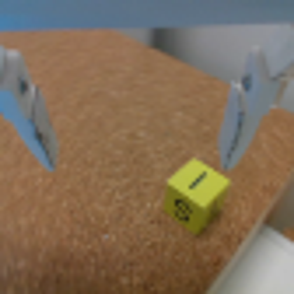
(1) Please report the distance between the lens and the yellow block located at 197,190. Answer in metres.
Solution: ~0.257 metres.
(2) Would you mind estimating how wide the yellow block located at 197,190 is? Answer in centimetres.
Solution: ~3.6 centimetres.
